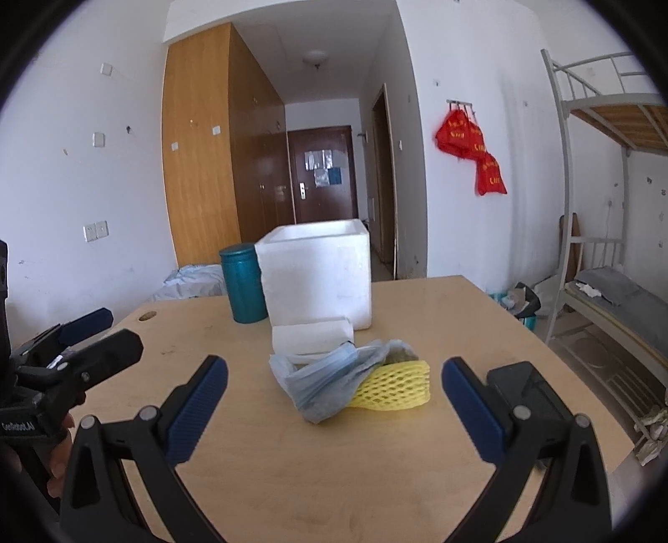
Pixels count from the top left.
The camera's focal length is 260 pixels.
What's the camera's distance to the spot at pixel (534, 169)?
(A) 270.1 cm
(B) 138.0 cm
B
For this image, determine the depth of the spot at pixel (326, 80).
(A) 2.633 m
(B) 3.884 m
A
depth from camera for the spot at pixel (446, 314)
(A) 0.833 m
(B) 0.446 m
B
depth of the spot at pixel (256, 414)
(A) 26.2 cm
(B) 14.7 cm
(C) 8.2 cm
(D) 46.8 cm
A
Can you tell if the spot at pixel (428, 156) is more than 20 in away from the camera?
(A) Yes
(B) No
A
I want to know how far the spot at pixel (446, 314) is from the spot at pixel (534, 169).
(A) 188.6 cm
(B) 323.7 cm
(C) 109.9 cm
A
